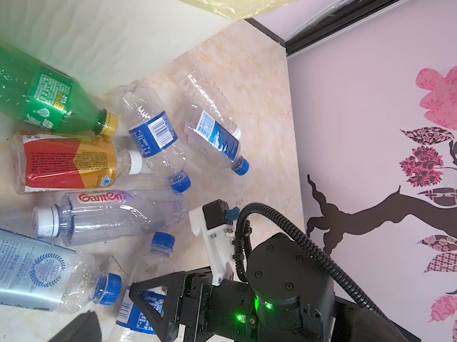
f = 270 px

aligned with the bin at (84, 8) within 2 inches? no
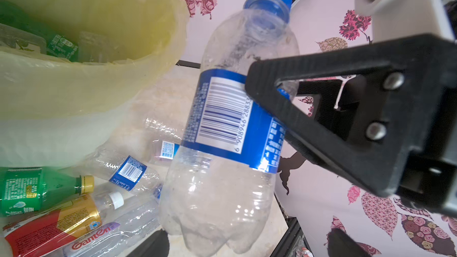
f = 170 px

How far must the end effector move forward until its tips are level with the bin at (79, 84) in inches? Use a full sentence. For the fingertips to be even with the bin at (79, 84), the arm must advance 3.1 inches.
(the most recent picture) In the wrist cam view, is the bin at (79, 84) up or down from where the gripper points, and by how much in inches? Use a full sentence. Measured in the wrist cam image, the bin at (79, 84)'s vertical distance from the end effector's aim line is 2.6 inches up.
